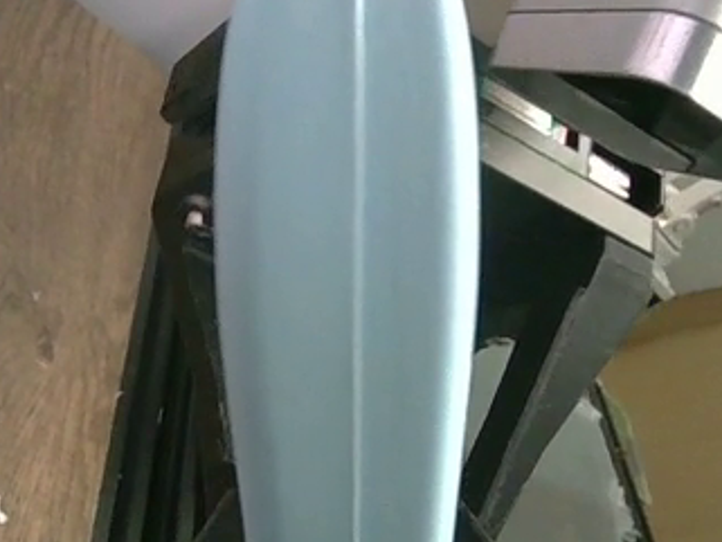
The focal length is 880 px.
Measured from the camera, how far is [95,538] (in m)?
0.397

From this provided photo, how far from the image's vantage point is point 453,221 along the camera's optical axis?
62 millimetres

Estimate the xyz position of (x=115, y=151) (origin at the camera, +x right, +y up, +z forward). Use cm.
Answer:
(-16.0, 7.8, 56.9)

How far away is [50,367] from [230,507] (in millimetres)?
371

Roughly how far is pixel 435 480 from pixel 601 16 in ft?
0.292

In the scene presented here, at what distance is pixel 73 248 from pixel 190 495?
0.151m

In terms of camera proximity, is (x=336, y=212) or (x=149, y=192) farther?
(x=149, y=192)

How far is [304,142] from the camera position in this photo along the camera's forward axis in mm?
60

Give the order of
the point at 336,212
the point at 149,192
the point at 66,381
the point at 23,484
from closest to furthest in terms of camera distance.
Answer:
1. the point at 336,212
2. the point at 23,484
3. the point at 66,381
4. the point at 149,192

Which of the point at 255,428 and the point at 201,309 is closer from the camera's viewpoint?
the point at 255,428

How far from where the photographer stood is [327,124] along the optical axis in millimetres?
60

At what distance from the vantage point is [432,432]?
0.065 m

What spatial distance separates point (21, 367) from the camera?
41.4cm

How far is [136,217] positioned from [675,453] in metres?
3.027

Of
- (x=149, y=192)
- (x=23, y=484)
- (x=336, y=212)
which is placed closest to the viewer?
(x=336, y=212)

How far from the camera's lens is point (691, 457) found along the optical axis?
10.416 feet

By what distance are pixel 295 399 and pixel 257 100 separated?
21 mm

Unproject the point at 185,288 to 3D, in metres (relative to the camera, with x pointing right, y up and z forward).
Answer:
(-0.037, -0.004, 0.184)

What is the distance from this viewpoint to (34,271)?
1.490 feet

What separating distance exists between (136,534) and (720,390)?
3237mm

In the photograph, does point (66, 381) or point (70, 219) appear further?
point (70, 219)

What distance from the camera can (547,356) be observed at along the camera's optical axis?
181 mm

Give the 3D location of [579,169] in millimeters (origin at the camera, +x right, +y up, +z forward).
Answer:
(45, 21, 183)
